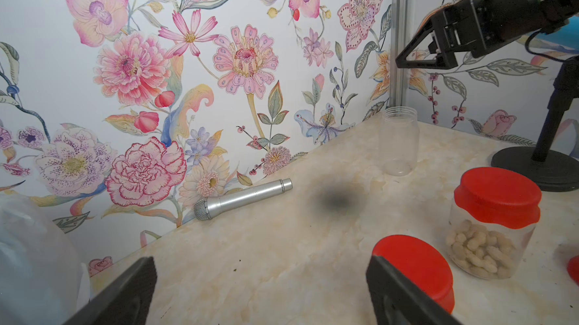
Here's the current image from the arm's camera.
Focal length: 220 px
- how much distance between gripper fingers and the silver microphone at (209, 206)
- Right now, the silver microphone at (209, 206) is 42.5 cm from the gripper tips.
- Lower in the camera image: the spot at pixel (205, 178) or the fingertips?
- The fingertips are lower in the camera image.
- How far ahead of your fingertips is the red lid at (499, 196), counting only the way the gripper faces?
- Ignoring sideways offset, the red lid at (499, 196) is ahead of the fingertips along the gripper's pointing direction by 13.0 cm.
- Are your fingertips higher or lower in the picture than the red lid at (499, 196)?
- In the picture, the fingertips appear lower than the red lid at (499, 196).
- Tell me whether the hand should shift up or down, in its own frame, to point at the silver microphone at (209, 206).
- In gripper coordinates, pointing straight at the silver microphone at (209, 206) requires the gripper to move down.
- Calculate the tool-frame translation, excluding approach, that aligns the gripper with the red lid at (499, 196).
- The sideways and vertical offset from the gripper's axis to the red lid at (499, 196) is 26.2 cm to the right and 6.9 cm down.
